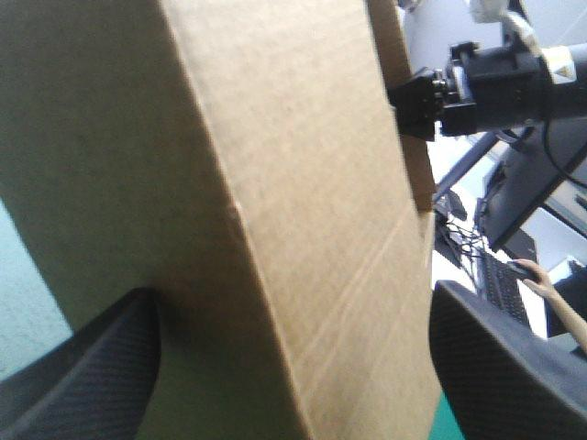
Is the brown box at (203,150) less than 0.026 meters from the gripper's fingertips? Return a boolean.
False
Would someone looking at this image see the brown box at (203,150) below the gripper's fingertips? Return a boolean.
False
